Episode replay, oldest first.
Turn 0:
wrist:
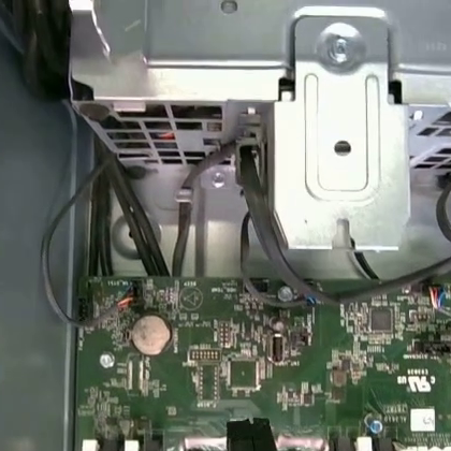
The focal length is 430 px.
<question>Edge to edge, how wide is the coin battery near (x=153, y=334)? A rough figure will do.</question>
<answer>20 millimeters</answer>
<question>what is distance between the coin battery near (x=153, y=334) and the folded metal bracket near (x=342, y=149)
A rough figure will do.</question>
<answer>130 millimeters</answer>
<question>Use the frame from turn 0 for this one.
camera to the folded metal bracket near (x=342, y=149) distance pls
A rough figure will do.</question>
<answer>151 millimeters</answer>
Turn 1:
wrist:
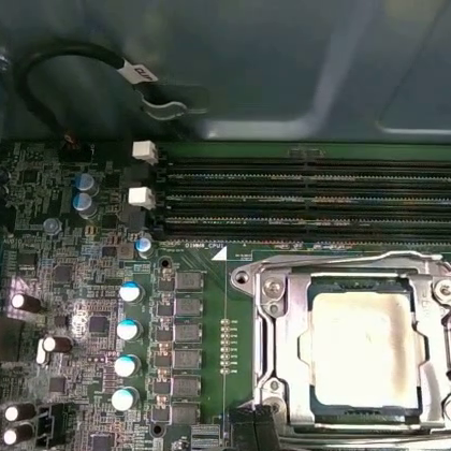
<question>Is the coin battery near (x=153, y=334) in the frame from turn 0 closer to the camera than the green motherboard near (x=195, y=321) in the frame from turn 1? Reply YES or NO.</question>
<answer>NO</answer>
